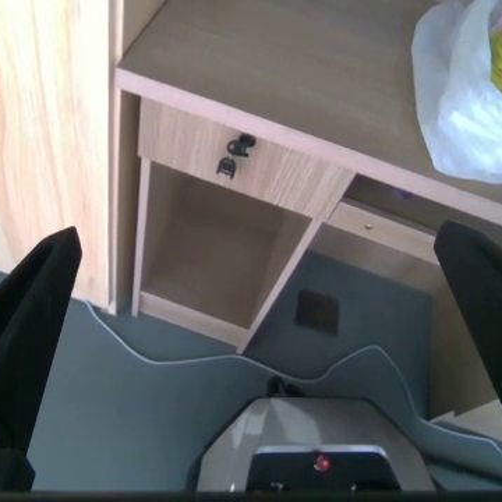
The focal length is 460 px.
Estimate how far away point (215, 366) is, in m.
1.005
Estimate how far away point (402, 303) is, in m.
1.161
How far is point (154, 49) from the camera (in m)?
0.540
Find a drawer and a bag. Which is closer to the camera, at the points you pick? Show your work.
Drawer: at (283, 176), depth ≈ 58.0 cm
Bag: at (490, 131), depth ≈ 46.3 cm
Compare the depths: 46.3 < 58.0
Answer: bag
